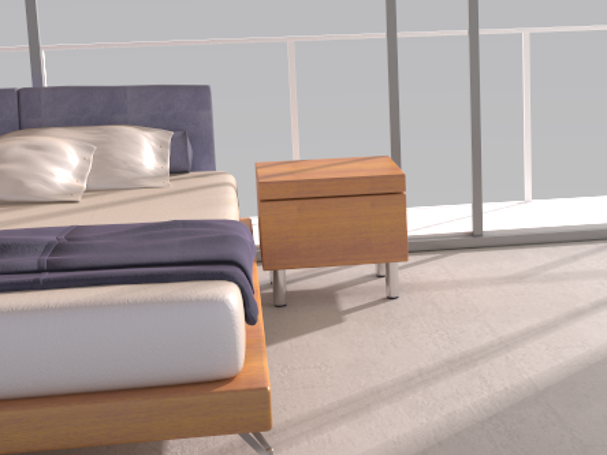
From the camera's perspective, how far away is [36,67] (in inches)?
234

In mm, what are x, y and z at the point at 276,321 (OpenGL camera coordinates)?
(-107, -392, -5101)

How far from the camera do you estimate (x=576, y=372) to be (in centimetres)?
425

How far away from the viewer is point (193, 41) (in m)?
6.68

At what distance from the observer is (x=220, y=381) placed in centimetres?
343

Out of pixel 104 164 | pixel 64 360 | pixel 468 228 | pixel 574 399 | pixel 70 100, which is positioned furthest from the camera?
pixel 468 228

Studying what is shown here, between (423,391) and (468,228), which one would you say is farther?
(468,228)

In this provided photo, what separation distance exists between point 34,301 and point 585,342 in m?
2.17

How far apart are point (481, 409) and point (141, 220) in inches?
54.8

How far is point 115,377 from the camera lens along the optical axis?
11.1ft

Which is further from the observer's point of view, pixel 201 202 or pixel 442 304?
pixel 442 304

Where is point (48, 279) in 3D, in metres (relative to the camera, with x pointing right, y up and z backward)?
(-0.71, -0.14, -3.52)

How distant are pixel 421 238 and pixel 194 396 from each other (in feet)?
10.1

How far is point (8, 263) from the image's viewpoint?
3.68m

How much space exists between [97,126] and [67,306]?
2.14 metres

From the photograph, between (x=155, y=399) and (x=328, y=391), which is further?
(x=328, y=391)

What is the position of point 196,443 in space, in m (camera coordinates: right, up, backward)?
(-0.33, -0.67, -3.83)

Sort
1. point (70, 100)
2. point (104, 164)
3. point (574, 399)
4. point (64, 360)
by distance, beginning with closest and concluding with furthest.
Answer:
point (64, 360)
point (574, 399)
point (104, 164)
point (70, 100)

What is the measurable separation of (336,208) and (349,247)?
182mm

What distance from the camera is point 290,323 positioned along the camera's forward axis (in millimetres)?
5070

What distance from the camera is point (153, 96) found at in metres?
5.54

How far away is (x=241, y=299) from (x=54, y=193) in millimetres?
1650

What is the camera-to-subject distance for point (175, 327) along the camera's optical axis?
3.36m
